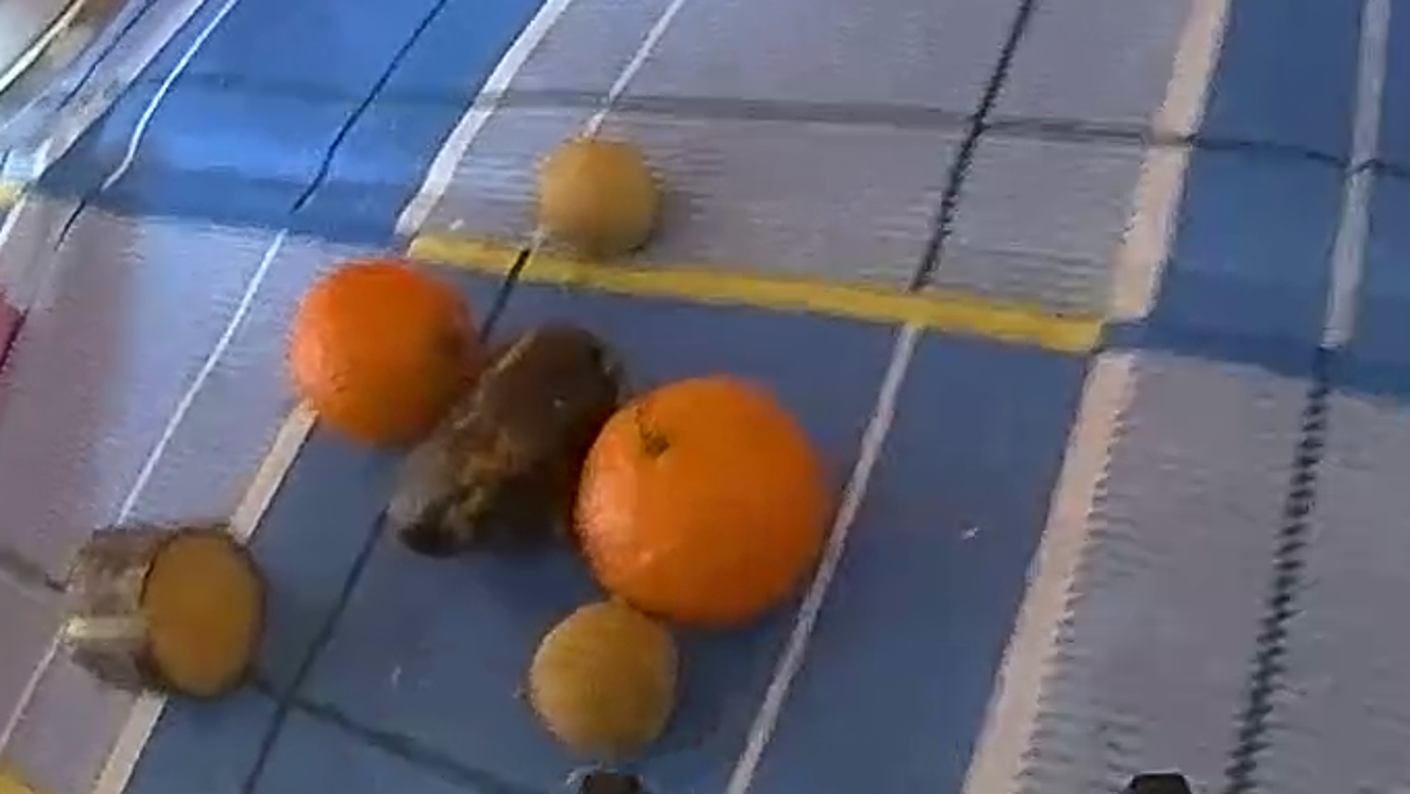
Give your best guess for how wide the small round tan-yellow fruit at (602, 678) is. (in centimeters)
2.4 centimeters

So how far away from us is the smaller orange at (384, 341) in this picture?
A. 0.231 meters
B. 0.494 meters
A

